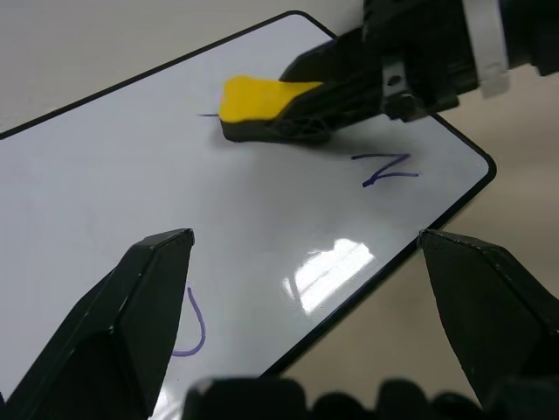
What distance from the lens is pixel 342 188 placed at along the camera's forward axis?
20.1 cm

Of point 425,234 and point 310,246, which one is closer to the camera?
point 425,234

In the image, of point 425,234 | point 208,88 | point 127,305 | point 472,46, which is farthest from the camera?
point 208,88

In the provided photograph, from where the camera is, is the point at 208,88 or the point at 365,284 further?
the point at 208,88

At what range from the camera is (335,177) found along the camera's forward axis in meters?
0.20

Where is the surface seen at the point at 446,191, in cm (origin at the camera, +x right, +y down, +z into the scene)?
(10.1, -1.3, 20.7)

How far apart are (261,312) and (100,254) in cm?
8.5

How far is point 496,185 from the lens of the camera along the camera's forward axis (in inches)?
8.50

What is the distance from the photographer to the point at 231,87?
0.20m

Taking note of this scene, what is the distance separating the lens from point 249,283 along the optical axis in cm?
17.1

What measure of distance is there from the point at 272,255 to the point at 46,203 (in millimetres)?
124

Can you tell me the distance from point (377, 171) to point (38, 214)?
0.19 meters

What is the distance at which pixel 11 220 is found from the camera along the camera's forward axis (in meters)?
0.18

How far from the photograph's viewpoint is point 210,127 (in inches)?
8.51

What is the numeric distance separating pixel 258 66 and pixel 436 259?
19.7 cm

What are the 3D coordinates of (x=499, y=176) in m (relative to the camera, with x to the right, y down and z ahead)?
(0.142, -0.023, 0.220)

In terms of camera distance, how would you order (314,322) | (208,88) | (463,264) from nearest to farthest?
(463,264) < (314,322) < (208,88)

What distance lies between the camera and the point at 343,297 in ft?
0.56

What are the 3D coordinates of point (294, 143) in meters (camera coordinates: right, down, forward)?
(0.009, -0.043, 0.217)

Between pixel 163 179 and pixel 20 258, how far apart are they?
7.9cm

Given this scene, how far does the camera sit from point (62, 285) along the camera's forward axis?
0.16m

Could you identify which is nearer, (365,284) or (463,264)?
(463,264)

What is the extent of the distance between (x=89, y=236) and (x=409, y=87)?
0.540 feet
